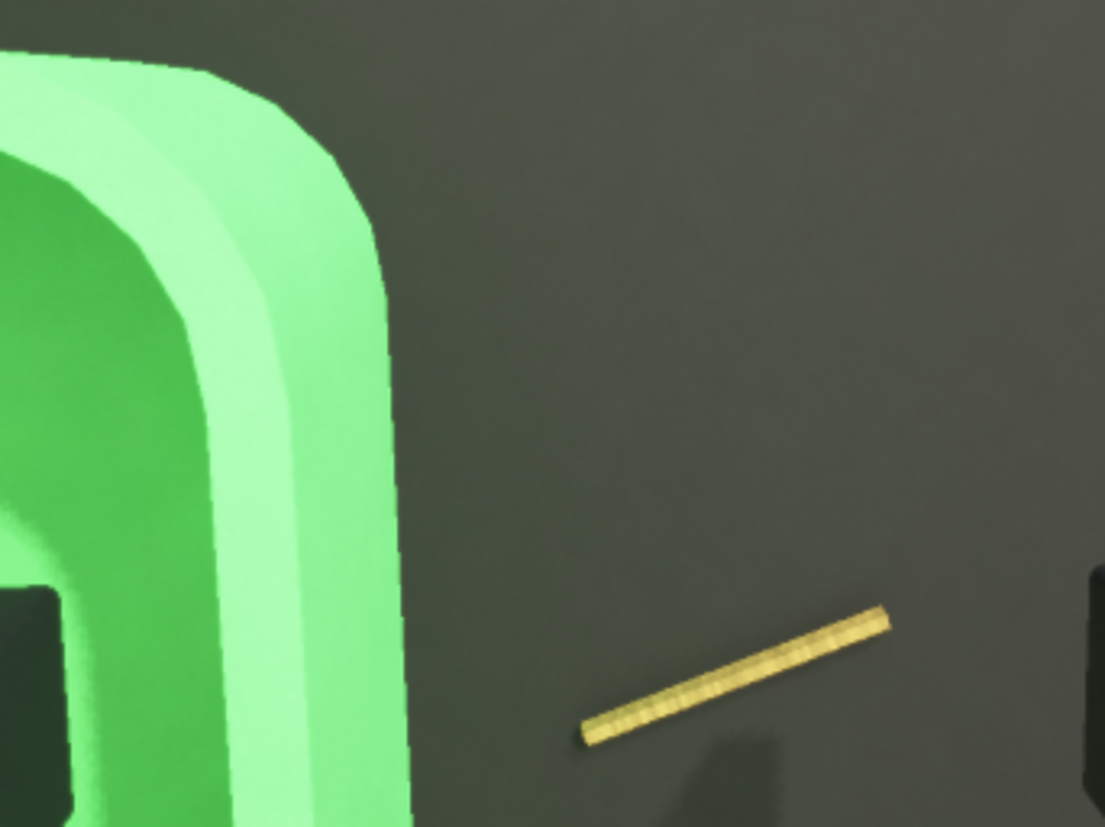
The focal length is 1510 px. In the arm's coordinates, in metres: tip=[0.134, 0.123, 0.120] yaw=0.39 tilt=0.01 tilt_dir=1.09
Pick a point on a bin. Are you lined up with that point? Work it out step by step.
Bin: pixel (11, 428)
Going straight down, the gripper lands at: (575, 508)
Offset right in the image: about -0.080 m
Offset up in the image: about 0.015 m
Image right, in the arm's axes = (cos(yaw), sin(yaw)) = (cos(0.39), sin(0.39)) = (0.925, 0.380)
Image up, in the arm's axes = (-sin(yaw), cos(yaw)) = (-0.380, 0.925)
Move = offset right * image right + offset up * image up = -0.080 * (0.925, 0.380) + 0.015 * (-0.380, 0.925) = (-0.080, -0.017) m
New position = tip + move = (0.134, 0.123) + (-0.080, -0.017) = (0.054, 0.106) m
Length of the move = sqrt((-0.080)^2 + (-0.017)^2) = 0.082 m
Lined up (within 0.02 m)? 0.082 >= 0.02, so no
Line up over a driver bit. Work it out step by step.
Driver bit: pixel (735, 676)
Going straight down, the gripper lands at: (575, 508)
Offset right in the image: about 0.022 m
Offset up in the image: about -0.024 m
Image right, in the arm's axes = (cos(yaw), sin(yaw)) = (cos(0.39), sin(0.39)) = (0.925, 0.380)
Image up, in the arm's axes = (-sin(yaw), cos(yaw)) = (-0.380, 0.925)
Move = offset right * image right + offset up * image up = 0.022 * (0.925, 0.380) + (-0.024) * (-0.380, 0.925) = (0.029, -0.014) m
New position = tip + move = (0.134, 0.123) + (0.029, -0.014) = (0.163, 0.109) m
Length of the move = sqrt(0.029^2 + (-0.014)^2) = 0.032 m
Lined up before moving (within 0.02 m)? 0.032 >= 0.02, so no
